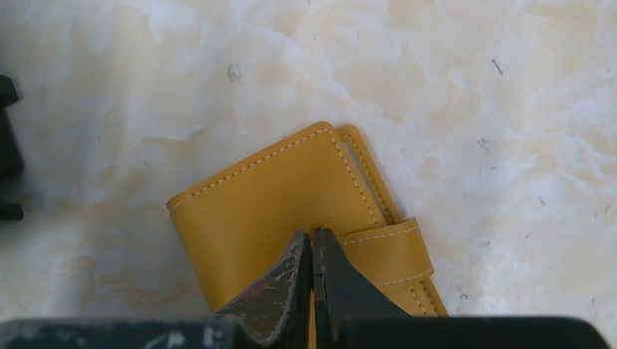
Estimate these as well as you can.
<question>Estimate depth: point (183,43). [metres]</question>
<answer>It's about 0.180 m away.</answer>
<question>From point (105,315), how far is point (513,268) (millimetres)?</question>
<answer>I'd say 161 mm.</answer>
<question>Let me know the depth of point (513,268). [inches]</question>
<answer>Point (513,268) sits about 6.3 in away.</answer>
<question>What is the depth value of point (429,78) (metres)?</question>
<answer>It's 0.169 m away.</answer>
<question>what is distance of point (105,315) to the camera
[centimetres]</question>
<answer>17.4 cm.</answer>
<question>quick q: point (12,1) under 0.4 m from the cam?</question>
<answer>Yes</answer>
